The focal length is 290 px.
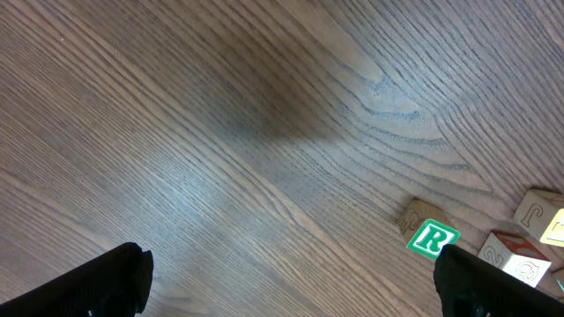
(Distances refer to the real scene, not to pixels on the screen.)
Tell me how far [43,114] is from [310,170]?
22.9cm

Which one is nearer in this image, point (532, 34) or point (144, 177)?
point (532, 34)

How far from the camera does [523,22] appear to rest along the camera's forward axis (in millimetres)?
187

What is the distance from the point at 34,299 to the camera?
59mm

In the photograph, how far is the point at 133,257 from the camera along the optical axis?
8.9 cm

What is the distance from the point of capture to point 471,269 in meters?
0.077

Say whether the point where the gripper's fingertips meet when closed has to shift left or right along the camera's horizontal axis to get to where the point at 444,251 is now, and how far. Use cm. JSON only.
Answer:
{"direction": "right", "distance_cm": 5.2}

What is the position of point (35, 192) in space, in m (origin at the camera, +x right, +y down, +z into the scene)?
(-0.235, 0.031, 0.268)

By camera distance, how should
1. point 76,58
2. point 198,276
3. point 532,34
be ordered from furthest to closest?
point 198,276
point 76,58
point 532,34

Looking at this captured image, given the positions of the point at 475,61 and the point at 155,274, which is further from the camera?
the point at 155,274

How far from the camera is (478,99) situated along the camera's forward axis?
0.207 m

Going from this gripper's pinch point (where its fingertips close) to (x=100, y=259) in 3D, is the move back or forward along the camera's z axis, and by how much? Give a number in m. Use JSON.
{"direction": "back", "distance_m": 0.017}

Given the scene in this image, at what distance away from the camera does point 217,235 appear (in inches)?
10.60

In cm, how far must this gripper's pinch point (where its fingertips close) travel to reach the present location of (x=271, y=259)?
19.0

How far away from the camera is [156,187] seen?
0.256 m

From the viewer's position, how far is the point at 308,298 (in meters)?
0.289

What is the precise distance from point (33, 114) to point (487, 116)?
36.3 cm

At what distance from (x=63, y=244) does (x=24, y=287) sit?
90mm

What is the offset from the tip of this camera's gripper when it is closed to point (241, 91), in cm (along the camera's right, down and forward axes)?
(-3.1, -8.6, 12.4)

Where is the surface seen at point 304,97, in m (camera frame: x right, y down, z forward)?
(0.016, -0.047, 0.217)

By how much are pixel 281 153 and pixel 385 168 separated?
0.280ft

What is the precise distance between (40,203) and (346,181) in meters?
0.289

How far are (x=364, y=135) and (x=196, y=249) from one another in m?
0.190

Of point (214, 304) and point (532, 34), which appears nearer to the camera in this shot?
point (532, 34)

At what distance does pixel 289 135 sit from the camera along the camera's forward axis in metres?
0.228

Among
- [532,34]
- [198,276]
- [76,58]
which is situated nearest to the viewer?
[532,34]

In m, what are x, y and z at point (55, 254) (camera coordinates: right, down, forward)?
(-0.237, 0.099, 0.294)
